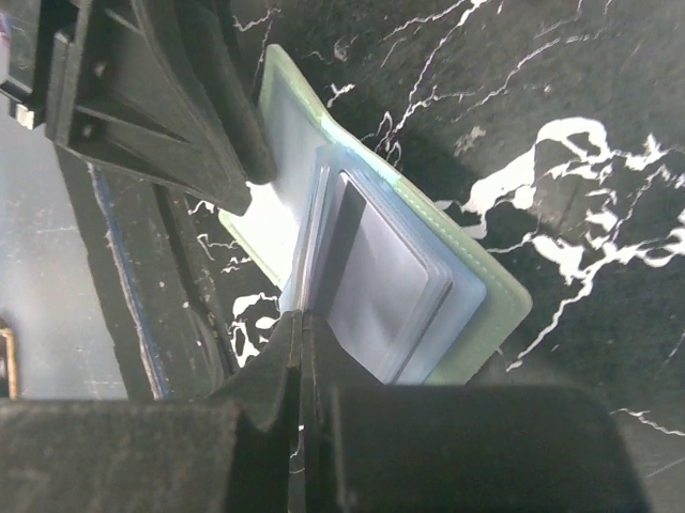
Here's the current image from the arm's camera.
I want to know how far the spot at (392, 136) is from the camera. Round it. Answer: 8 in
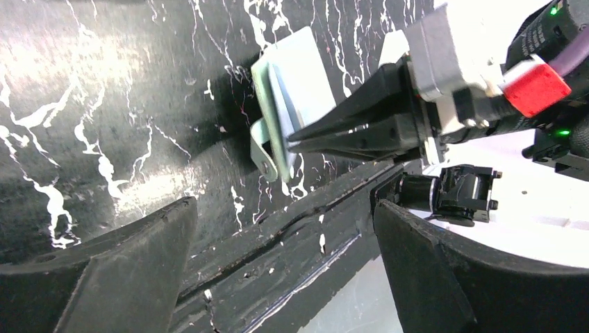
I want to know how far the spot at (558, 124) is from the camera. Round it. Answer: 8 in
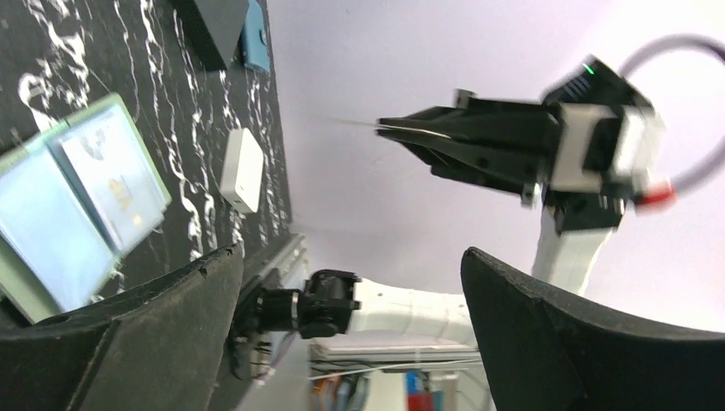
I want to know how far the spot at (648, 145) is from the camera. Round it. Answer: 10 in
